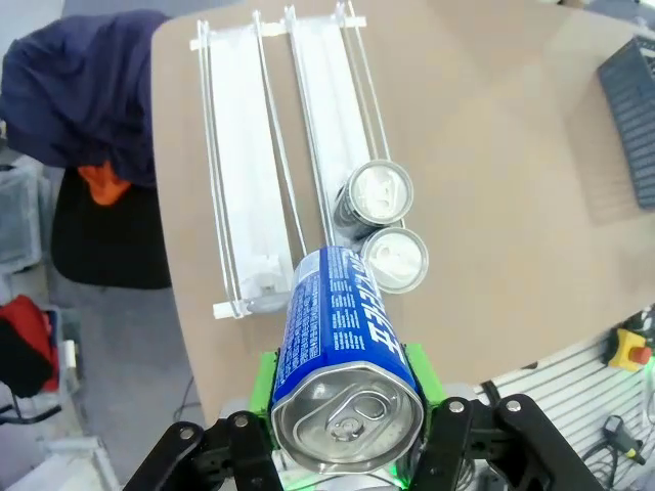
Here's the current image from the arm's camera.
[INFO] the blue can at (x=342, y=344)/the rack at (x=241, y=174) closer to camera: blue can
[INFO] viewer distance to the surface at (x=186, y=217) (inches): 17
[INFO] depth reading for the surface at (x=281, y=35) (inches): 17
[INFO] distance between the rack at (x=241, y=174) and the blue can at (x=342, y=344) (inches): 14
